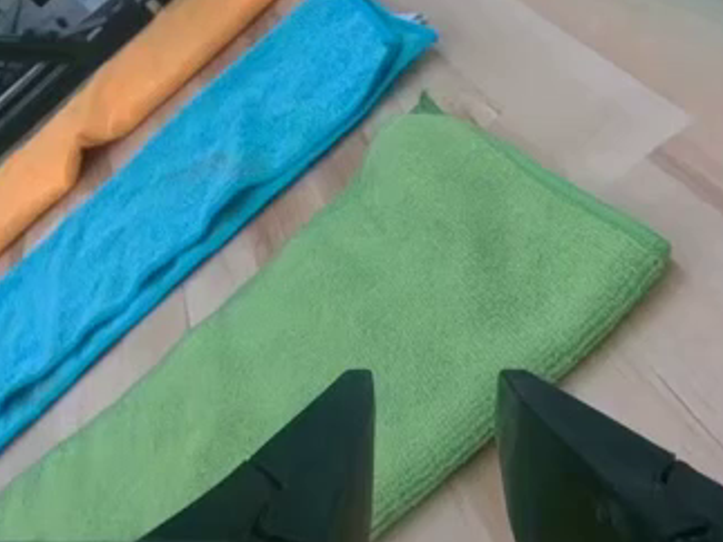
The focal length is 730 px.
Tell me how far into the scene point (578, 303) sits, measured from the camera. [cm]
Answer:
22.5 cm
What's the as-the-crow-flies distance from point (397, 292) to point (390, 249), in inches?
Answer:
0.9 in
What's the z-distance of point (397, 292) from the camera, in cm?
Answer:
27.8 cm
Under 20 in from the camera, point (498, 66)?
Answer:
yes
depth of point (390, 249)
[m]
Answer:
0.294 m
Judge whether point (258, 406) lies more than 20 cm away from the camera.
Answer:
yes
